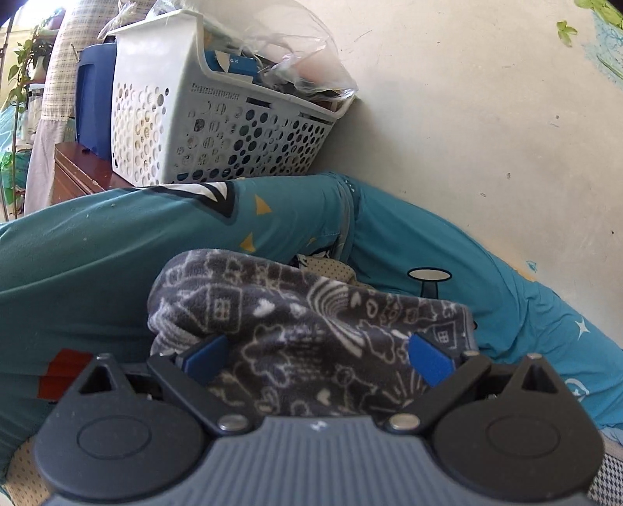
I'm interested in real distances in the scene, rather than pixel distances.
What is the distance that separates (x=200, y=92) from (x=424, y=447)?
328mm

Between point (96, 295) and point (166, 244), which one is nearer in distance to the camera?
point (96, 295)

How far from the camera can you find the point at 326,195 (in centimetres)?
41.7

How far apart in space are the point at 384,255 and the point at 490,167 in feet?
0.875

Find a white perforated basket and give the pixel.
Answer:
(218, 117)

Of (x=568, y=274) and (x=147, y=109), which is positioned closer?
(x=147, y=109)

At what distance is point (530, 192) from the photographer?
0.423m

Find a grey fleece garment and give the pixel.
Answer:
[304, 311]

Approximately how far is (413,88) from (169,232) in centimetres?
52.1

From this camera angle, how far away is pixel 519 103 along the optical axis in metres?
0.380

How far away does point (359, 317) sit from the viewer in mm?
205

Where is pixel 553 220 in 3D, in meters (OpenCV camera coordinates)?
(0.445, -0.092, 0.412)

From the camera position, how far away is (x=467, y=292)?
44.0 cm

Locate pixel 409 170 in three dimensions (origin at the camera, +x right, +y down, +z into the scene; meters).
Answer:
(0.178, -0.191, 0.525)

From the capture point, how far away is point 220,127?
0.993 ft

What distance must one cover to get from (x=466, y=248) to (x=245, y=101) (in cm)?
40.2

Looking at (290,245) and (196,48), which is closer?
(196,48)

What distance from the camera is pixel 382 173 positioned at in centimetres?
55.1

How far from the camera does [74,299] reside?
126 millimetres
